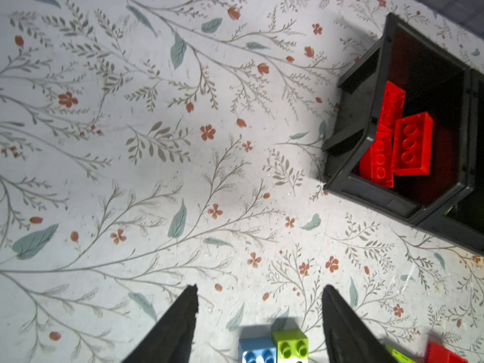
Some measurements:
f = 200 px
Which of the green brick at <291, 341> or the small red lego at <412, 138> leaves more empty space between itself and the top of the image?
the green brick

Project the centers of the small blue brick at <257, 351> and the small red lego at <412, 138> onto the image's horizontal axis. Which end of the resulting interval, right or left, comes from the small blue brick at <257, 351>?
left

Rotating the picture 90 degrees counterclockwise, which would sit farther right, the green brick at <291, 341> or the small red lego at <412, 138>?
the green brick

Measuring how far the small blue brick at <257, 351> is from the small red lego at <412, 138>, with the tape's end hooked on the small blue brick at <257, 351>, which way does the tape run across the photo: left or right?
right

